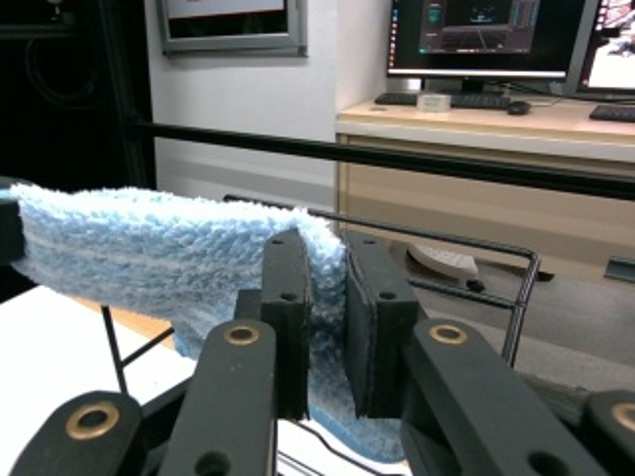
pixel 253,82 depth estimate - 4.9ft
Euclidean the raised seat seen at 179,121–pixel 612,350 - not found
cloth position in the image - 161,246
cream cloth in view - no
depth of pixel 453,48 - 5.2ft
